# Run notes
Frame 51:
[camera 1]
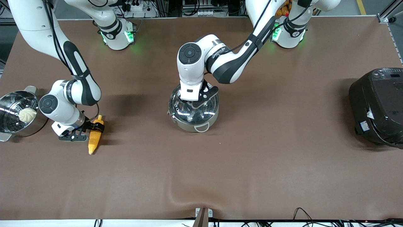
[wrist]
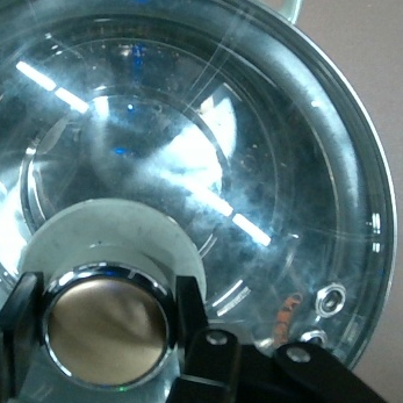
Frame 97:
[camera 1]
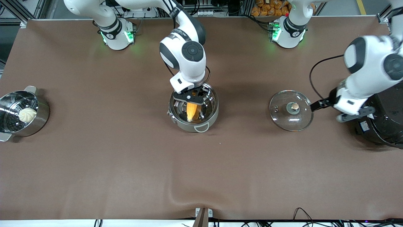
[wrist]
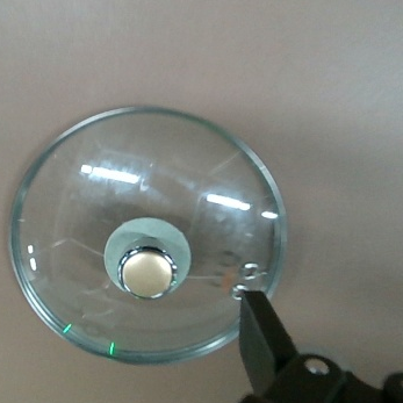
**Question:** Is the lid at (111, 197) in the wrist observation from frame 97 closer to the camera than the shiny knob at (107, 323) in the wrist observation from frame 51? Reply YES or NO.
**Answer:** NO

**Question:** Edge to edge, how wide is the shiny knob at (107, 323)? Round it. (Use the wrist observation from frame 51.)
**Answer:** 4 centimetres

